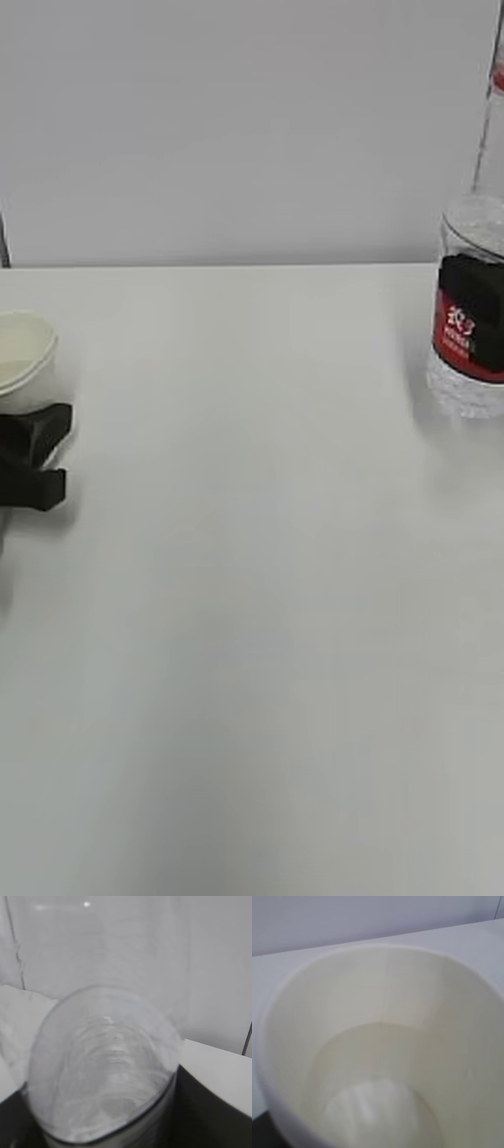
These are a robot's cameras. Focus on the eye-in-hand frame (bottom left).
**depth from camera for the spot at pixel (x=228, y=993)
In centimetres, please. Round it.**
Close to 33 cm.

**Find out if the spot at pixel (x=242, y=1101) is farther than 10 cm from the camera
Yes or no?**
Yes.

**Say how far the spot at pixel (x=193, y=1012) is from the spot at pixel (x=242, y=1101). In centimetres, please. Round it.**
Looks like 13 cm.

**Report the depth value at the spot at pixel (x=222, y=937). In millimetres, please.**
I'd say 297 mm.

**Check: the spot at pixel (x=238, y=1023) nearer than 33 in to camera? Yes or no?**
Yes.

